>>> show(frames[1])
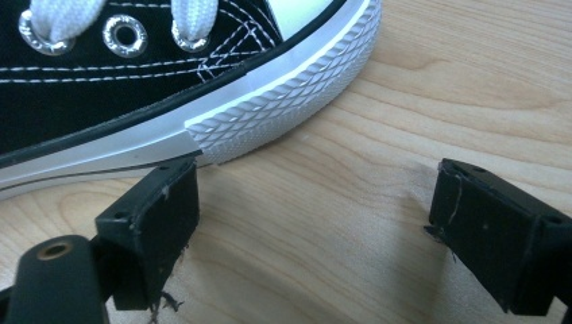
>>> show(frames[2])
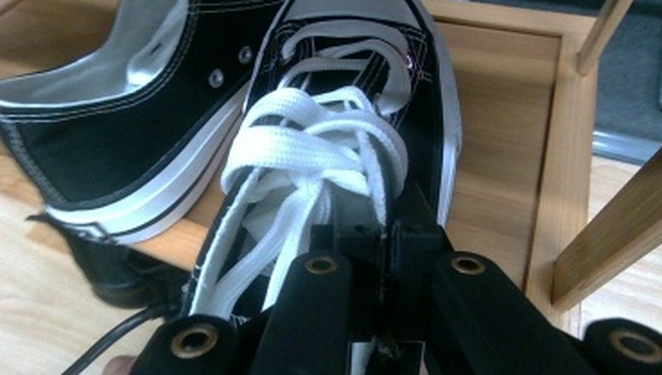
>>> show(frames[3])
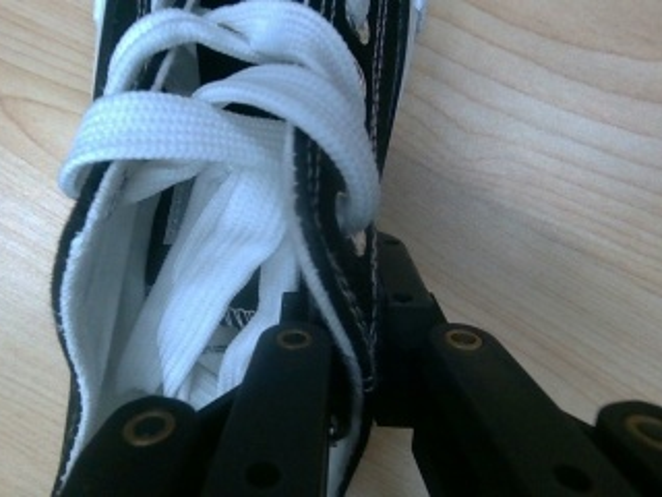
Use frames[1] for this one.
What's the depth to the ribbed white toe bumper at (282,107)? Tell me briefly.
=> Approximately 9.4 centimetres.
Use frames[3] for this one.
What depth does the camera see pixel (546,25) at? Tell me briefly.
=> Roughly 15.2 centimetres.
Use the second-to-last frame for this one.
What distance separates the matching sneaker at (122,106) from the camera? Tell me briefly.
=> 14.5 centimetres, roughly.
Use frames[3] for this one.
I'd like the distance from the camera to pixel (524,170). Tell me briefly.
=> Roughly 15.2 centimetres.
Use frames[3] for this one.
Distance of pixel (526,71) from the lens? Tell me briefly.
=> Depth: 15.2 centimetres.
